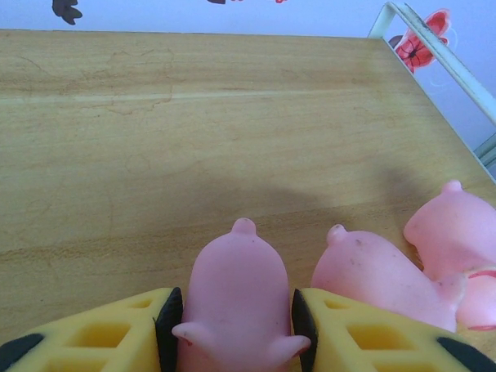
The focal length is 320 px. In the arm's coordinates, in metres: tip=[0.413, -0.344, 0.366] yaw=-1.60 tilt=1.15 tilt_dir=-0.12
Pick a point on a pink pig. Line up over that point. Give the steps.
Pink pig: pixel (236, 290)
Where the gripper would land: (238, 283)
Error right in the image ≈ -0.003 m
Error up in the image ≈ -0.006 m
Image right, in the arm's axes = (cos(yaw), sin(yaw)) = (cos(-1.60), sin(-1.60)) = (-0.029, -1.000)
Image up, in the arm's axes = (-sin(yaw), cos(yaw)) = (1.000, -0.029)
Move = error right × image right + error up × image up = -0.003 × (-0.029, -1.000) + (-0.006) × (1.000, -0.029) = (-0.006, 0.003) m
Target = tip + move = (0.413, -0.344) + (-0.006, 0.003) = (0.407, -0.341) m
Length of the move = √((-0.006)² + 0.003²) = 0.007 m
Lined up before moving (within 0.02 m)? 0.007 < 0.02, so yes
